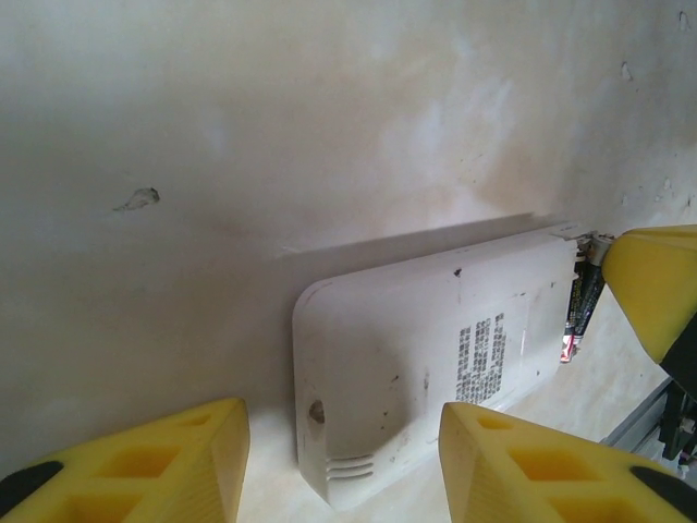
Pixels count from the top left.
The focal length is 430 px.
Q1. The remote control located at [436, 360]: more than 20cm from the lens or not? Answer in JSON.
A1. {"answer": false}

Q2. distance camera pixel [71, 194]
In cm, please. Answer in JSON.
A2. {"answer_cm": 6.6}

Q3. Of pixel [671, 404] and pixel [307, 347], which has the smaller depth? Answer in JSON.
A3. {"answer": "pixel [307, 347]"}

Q4. Pixel [539, 308] is how far from the camera? In cm, please. Answer in JSON.
A4. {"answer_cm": 12.8}

Q5. Does pixel [398, 151] or pixel [47, 22] sit farther from the camera? Answer in JSON.
A5. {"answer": "pixel [398, 151]"}

Q6. What distance is pixel [231, 199] from the camera at? In cm, please. Answer in JSON.
A6. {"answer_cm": 8.1}

Q7. What distance separates pixel [539, 308] from pixel [398, 151]? In cm, please. Answer in JSON.
A7. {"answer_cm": 6.6}

